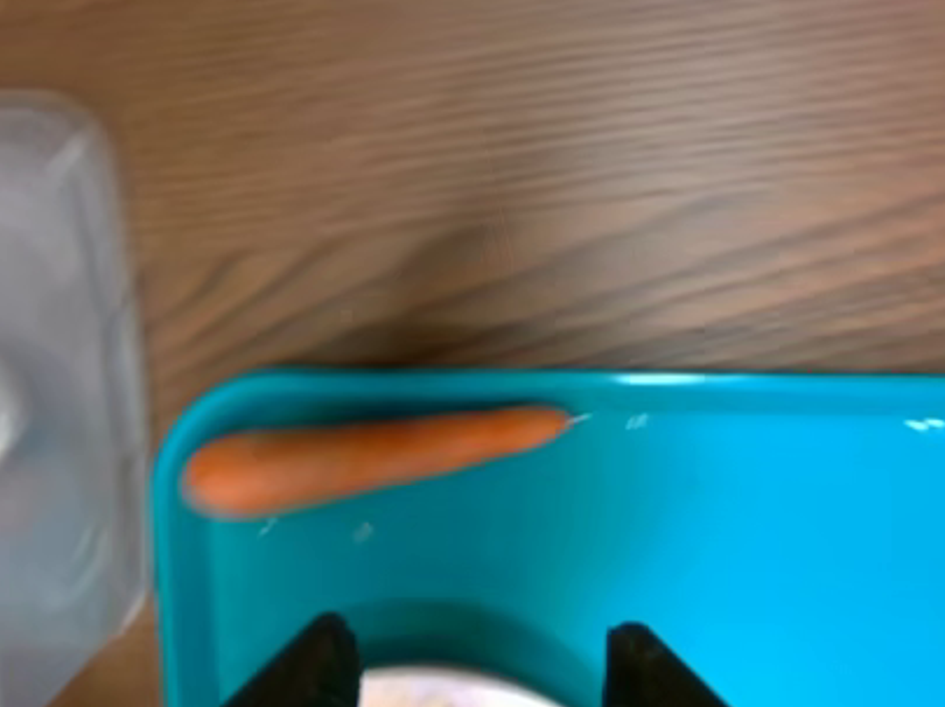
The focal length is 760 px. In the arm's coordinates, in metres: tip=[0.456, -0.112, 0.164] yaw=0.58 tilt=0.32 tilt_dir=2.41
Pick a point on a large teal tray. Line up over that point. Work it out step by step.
Large teal tray: at (918, 554)
Going straight down, the gripper lands at: (520, 419)
Error right in the image ≈ 0.136 m
Error up in the image ≈ -0.046 m
Image right, in the arm's axes = (cos(yaw), sin(yaw)) = (cos(0.58), sin(0.58)) = (0.836, 0.548)
Image up, in the arm's axes = (-sin(yaw), cos(yaw)) = (-0.548, 0.836)
Move = error right × image right + error up × image up = 0.136 × (0.836, 0.548) + (-0.046) × (-0.548, 0.836) = (0.139, 0.036) m
Goal = tip + move = (0.456, -0.112) + (0.139, 0.036) = (0.595, -0.076) m
Length of the move = √(0.139² + 0.036²) = 0.144 m
Lined up to begin with (within 0.02 m)? 0.144 ≥ 0.02, so no
